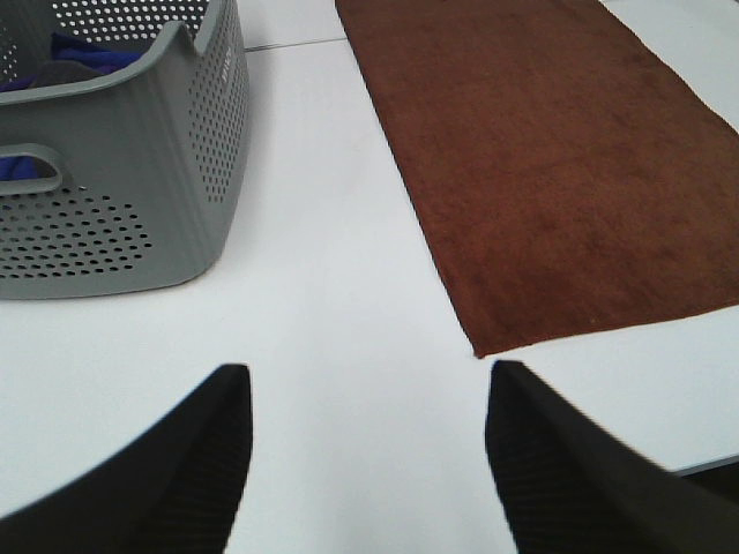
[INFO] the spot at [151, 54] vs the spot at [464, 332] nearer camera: the spot at [151, 54]
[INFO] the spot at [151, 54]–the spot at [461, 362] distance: 28 cm
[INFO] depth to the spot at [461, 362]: 40 cm
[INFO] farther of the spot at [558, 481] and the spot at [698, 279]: the spot at [698, 279]
